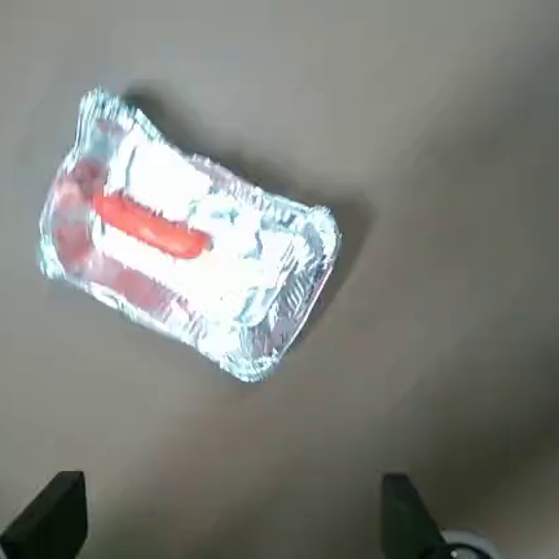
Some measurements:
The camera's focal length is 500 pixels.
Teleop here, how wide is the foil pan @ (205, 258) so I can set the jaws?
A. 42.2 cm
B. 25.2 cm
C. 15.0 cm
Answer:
C
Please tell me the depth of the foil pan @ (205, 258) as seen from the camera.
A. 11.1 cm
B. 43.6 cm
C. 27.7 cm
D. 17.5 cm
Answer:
B
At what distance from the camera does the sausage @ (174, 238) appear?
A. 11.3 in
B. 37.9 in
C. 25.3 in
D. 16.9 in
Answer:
D
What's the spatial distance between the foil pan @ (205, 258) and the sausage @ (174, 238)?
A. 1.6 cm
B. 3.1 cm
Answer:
B
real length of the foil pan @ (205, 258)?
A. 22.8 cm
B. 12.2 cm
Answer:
A
